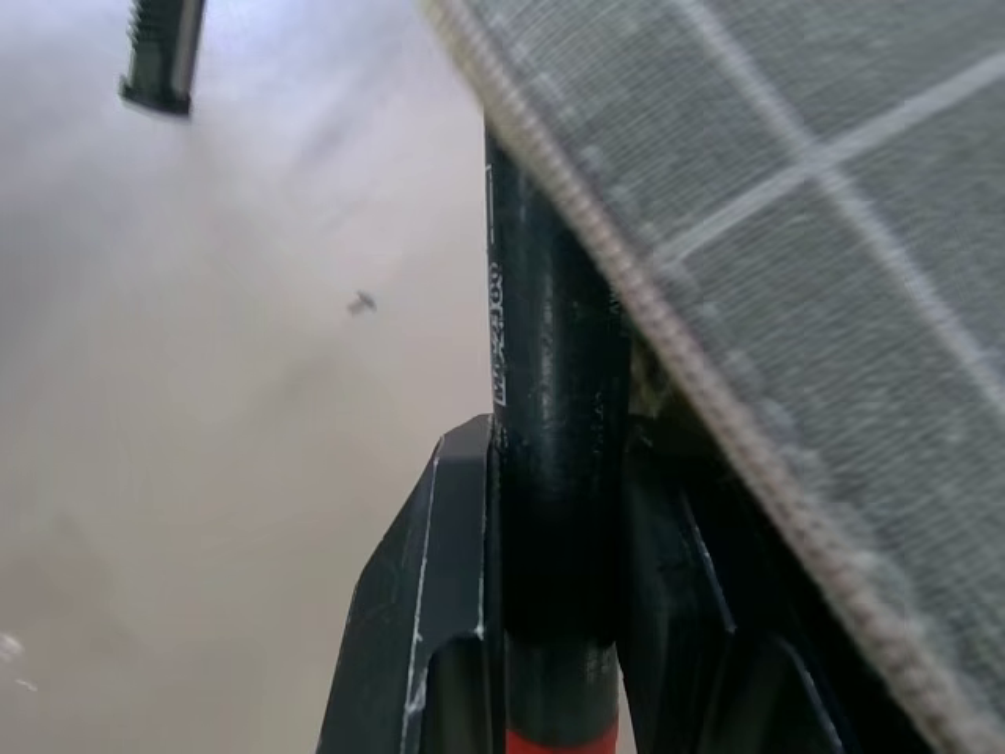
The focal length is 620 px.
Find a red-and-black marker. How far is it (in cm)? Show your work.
Location: (559, 338)
Edges: (494, 446), (623, 443)
Span in the image = sqrt((623 - 494)^2 + (446 - 443)^2) = 129 px
Physical span: about 1.6 cm
Distance from the camera = focal length * physical span / span in the image = 620 * 1.6 / 129 = 7.7 cm
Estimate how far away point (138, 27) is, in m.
0.170
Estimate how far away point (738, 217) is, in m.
0.058
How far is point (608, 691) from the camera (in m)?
0.084
